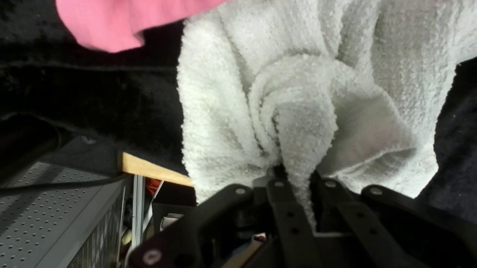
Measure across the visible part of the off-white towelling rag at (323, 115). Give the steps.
Real size ~ 12.7 cm
Opposite edges: (184, 115), (438, 115)
Size in pixels = 438 - 184 = 254 px
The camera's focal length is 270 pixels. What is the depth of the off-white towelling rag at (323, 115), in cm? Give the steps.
Depth = focal length * real size / size in pixels = 270 * 12.7 / 254 = 13.5 cm
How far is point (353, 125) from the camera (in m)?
0.142
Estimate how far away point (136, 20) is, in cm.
13.0
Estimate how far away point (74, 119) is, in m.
0.161
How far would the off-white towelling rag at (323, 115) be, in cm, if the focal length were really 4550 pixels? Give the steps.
Depth = focal length * real size / size in pixels = 4550 * 12.7 / 254 = 227.5 cm
